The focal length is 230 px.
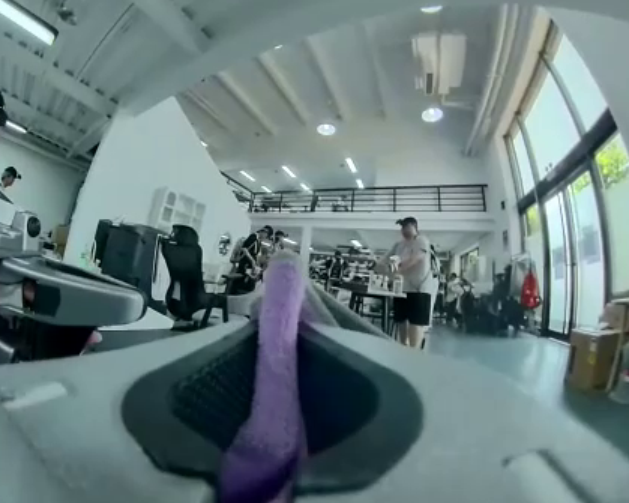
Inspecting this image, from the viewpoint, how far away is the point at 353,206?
22.675ft

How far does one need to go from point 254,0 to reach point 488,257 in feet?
23.303

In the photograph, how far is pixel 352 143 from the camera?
690.6cm

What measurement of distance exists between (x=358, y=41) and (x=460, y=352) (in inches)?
248.44

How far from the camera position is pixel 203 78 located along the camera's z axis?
1.460 m

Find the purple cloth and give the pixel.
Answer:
(273, 382)

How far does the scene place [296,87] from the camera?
5.550 m

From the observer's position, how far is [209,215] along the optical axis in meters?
4.414

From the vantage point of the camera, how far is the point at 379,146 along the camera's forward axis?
21.869 feet

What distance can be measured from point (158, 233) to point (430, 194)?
21.613 feet

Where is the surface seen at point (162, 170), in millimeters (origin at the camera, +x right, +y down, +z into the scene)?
(-2561, -1313, 3134)

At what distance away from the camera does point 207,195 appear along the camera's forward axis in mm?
4301

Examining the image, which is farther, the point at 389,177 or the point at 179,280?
the point at 389,177

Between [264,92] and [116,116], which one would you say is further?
[264,92]

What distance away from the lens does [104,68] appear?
131.5cm

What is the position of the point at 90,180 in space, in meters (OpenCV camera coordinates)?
(-2.476, -0.688, 1.712)

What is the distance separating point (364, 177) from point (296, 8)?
6345 millimetres

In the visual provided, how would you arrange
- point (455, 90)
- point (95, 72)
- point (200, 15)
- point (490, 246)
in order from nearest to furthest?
point (200, 15)
point (95, 72)
point (455, 90)
point (490, 246)
